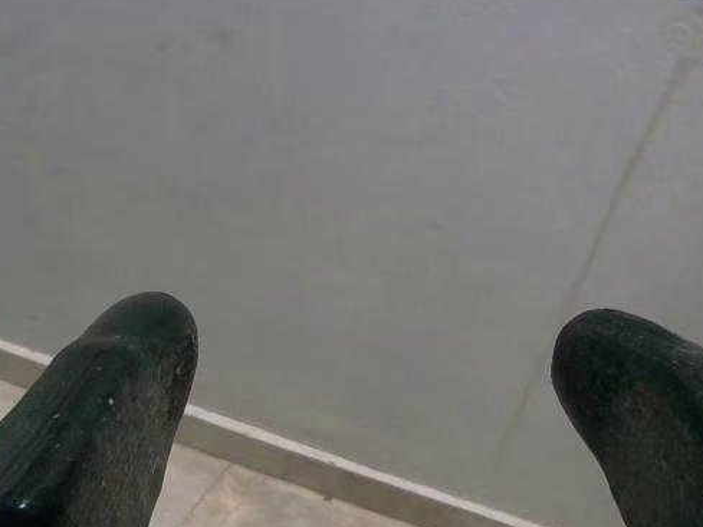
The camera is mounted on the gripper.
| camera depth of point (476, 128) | 62 centimeters. |
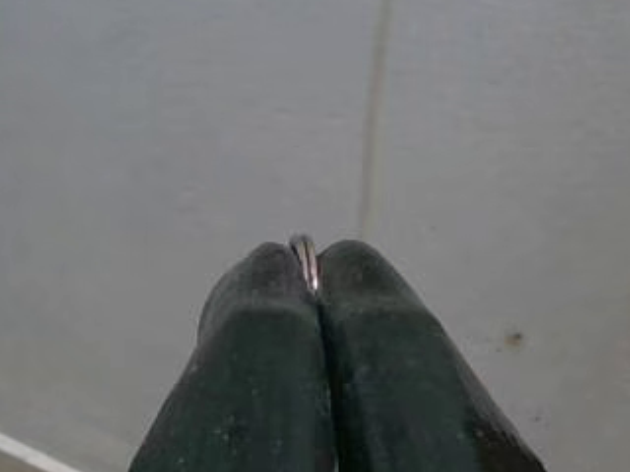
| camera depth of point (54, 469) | 91 centimeters. |
